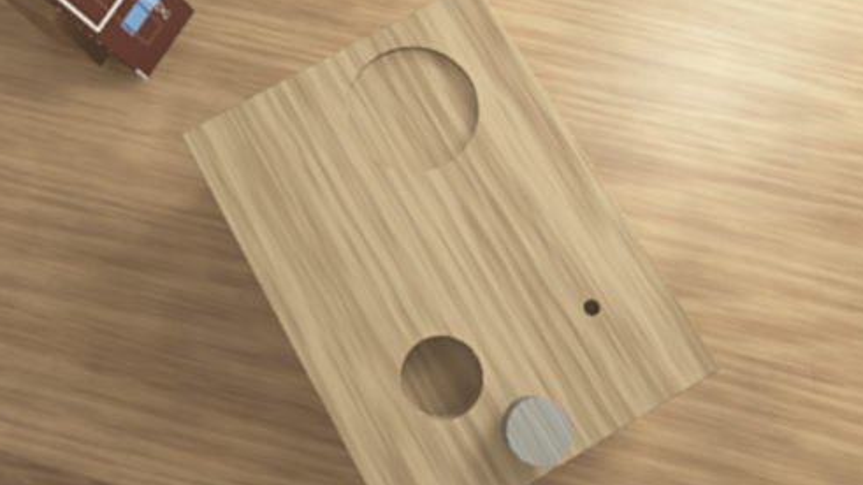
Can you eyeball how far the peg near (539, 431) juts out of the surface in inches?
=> 0.5
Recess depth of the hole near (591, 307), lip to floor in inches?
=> 0.3
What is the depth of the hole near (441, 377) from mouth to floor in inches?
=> 0.6
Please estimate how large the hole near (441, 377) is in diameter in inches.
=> 1.3
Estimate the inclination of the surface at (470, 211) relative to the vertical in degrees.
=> 90
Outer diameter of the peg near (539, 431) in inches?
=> 0.9
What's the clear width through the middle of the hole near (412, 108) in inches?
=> 2.2
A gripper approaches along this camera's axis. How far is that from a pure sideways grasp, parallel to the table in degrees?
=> 80
